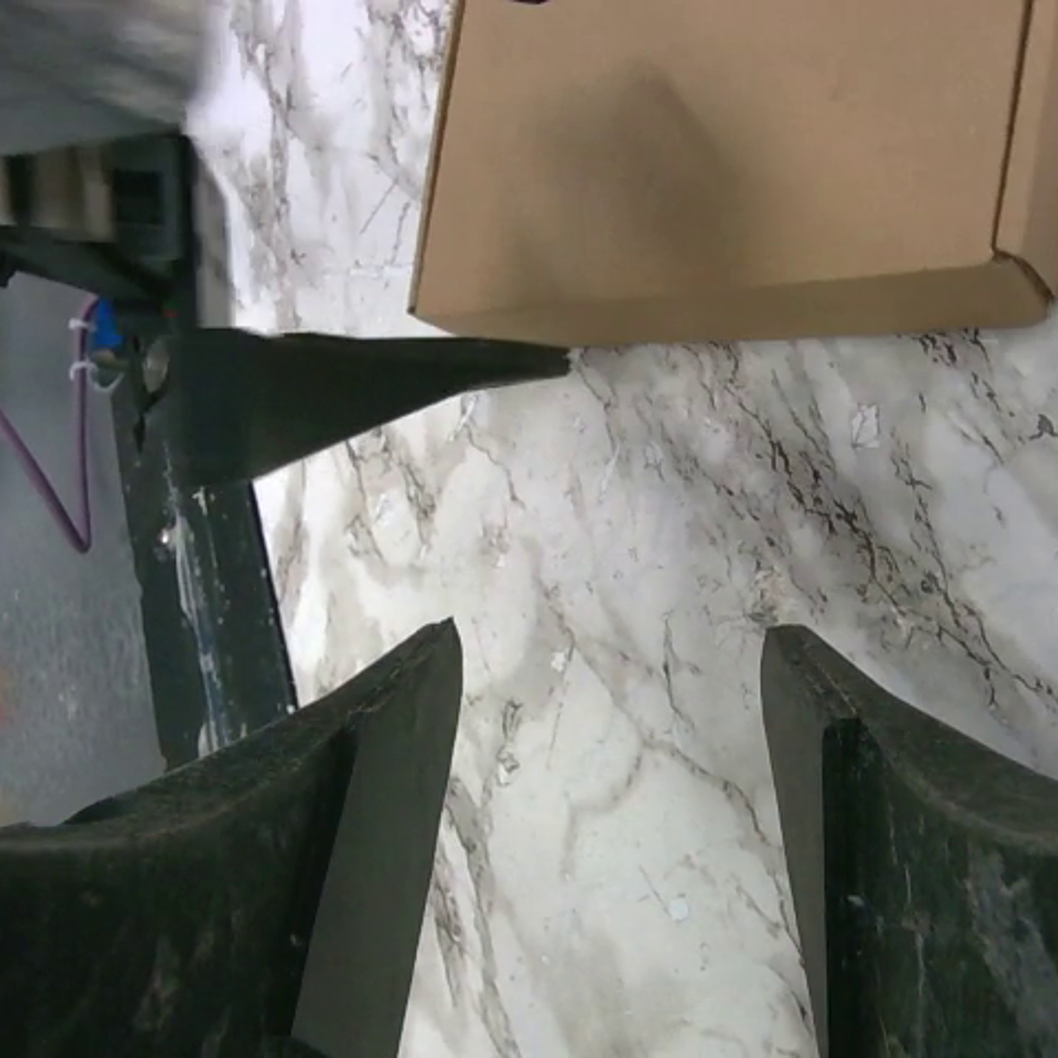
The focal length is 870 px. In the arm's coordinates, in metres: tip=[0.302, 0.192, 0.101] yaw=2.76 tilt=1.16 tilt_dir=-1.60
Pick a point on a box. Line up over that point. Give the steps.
Box: pixel (662, 170)
Spot straight below the gripper: (837, 648)
Error right in the picture ~ -0.027 m
Error up in the picture ~ 0.123 m
Picture right, in the arm's axes = (cos(yaw), sin(yaw)) = (cos(2.76), sin(2.76)) = (-0.928, 0.372)
Picture up, in the arm's axes = (-sin(yaw), cos(yaw)) = (-0.372, -0.928)
Move = error right * picture right + error up * picture up = -0.027 * (-0.928, 0.372) + 0.123 * (-0.372, -0.928) = (-0.021, -0.124) m
Target = tip + move = (0.302, 0.192) + (-0.021, -0.124) = (0.281, 0.068) m
Distance to move = sqrt((-0.021)**2 + (-0.124)**2) = 0.126 m
Lined up before moving (within 0.02 m)? 0.126 >= 0.02, so no
